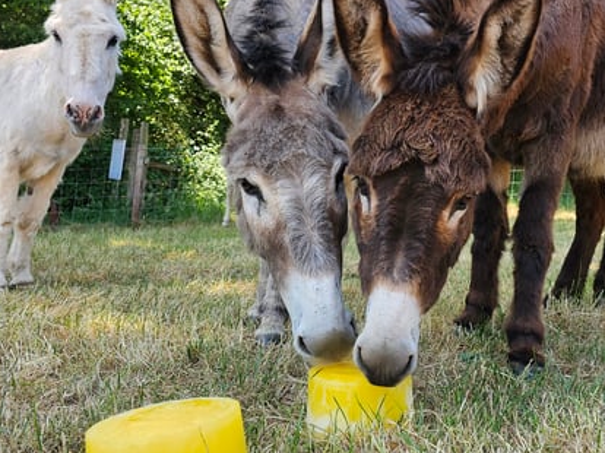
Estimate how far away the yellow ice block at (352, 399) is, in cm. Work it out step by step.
Edges: (306, 403), (412, 386)
Actual span: about 30.8 cm
Span in pixels = sqrt((412 - 306)^2 + (403 - 386)^2) = 107 px
Focal length: about 640 px
Depth = focal length * actual span / span in pixels = 640 * 30.8 / 107 = 184.2 cm
